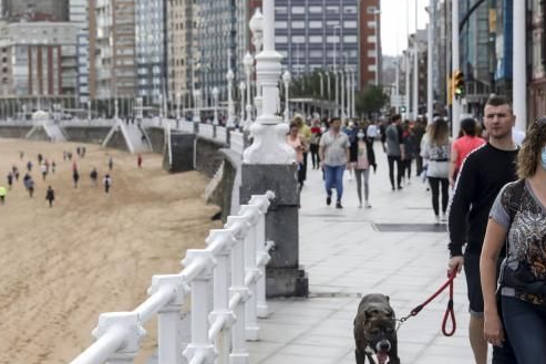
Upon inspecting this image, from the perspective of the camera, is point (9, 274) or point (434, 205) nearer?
point (434, 205)

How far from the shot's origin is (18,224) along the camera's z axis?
52.1m

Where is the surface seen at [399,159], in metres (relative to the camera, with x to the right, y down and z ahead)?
(3.05, -0.54, 28.64)

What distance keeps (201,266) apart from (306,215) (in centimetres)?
1568

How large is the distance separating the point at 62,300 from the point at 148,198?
32.4 meters

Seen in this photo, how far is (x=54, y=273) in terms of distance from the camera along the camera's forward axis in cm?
3191

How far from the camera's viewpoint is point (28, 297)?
27.8 meters

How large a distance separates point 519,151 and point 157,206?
44.4 metres

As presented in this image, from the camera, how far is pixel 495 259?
553 centimetres

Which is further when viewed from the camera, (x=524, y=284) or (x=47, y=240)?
(x=47, y=240)

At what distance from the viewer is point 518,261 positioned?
17.5ft

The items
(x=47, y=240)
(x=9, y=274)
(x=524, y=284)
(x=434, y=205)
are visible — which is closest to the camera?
(x=524, y=284)

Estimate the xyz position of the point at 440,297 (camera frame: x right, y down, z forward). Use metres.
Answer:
(1.67, 1.15, 11.82)

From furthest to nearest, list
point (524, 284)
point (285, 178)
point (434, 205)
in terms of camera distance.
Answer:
point (434, 205)
point (285, 178)
point (524, 284)

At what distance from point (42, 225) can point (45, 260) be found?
45.9 ft

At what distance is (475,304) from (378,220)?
12.9 meters

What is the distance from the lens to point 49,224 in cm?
4939

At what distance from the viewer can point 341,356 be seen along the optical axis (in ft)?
28.4

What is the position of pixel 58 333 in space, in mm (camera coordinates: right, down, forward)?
(-3950, 2793, 22023)

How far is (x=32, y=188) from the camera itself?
75.7m

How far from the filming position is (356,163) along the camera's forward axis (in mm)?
23785

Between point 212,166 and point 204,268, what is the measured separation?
181ft

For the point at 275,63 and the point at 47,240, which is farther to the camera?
the point at 47,240
